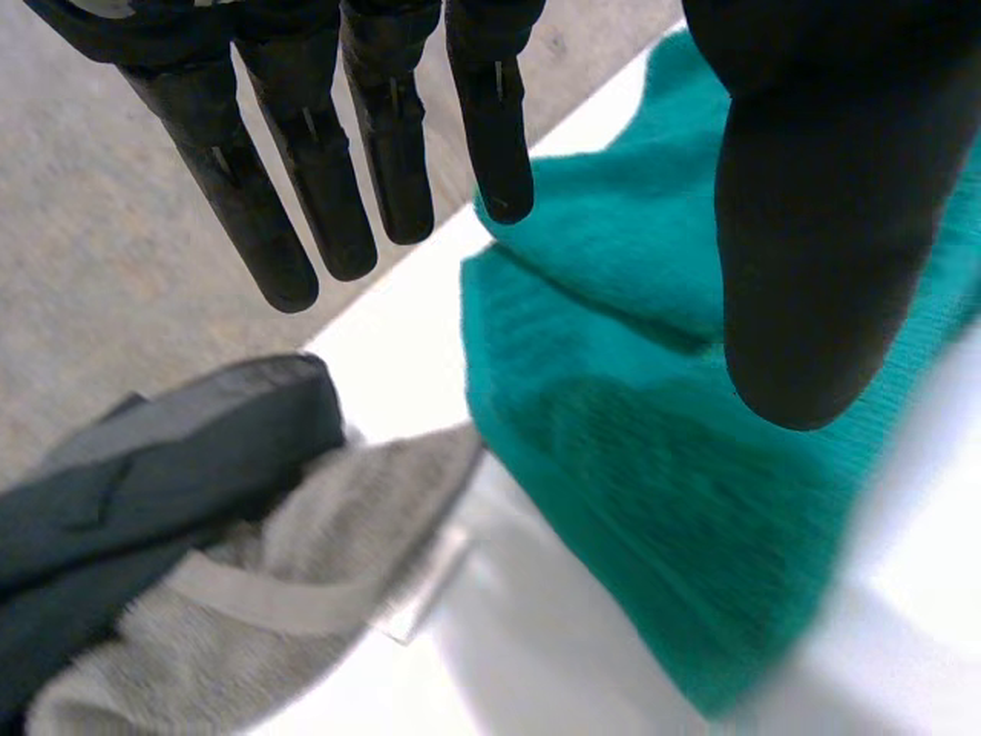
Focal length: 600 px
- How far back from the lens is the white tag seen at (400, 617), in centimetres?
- About 20.9 cm.
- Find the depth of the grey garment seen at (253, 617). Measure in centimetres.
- About 22.6 cm.
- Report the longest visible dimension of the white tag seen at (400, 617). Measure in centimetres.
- About 4.6 cm.
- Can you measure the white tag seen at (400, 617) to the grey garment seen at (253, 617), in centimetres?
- About 6.1 cm.
